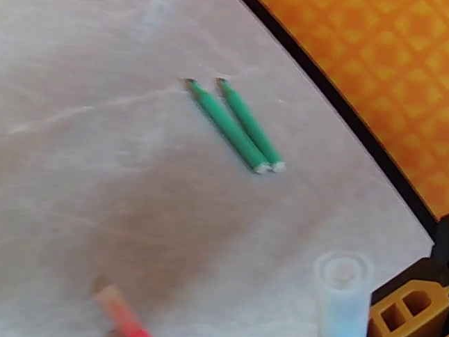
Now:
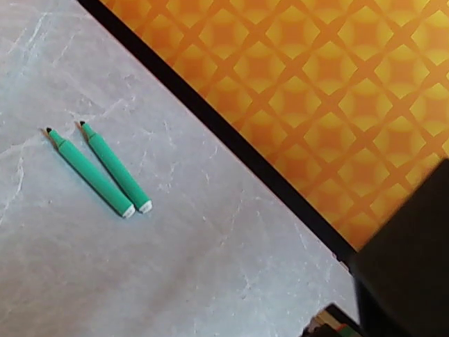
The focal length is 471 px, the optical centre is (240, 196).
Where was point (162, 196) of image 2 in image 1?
[291, 159]
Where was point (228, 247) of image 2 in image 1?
[346, 218]
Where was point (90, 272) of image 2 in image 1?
[221, 218]
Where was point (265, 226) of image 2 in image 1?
[379, 206]
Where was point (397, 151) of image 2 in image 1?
out of view
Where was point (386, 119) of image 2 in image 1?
out of view
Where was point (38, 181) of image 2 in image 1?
[178, 126]
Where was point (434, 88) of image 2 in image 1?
out of view
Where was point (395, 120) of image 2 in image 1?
out of view
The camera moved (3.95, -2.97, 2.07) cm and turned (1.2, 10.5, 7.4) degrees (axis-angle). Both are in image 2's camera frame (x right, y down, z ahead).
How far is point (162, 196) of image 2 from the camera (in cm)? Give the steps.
Same point in image 1: (291, 159)
Lens distortion: small
Corrected for the turn = (291, 159) rotated by (-1.2, -10.5, -7.4) degrees = (200, 168)
Parallax in x = 200 − 162 = 38 px
Pixels from centre = 200 − 240 = -40 px
Depth = (focal length × move right − pixels from centre × move ahead) ÷ parallax = (471 × 3.95 − (-40) × 2.07) ÷ 38 = (1860.45 − (-82.8)) ÷ 38 = 1943.25 ÷ 38 = 51.1 cm
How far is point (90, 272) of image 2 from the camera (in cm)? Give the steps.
Same point in image 1: (221, 218)
Lens distortion: too large to triangulate
Depth ≈ 37.7 cm
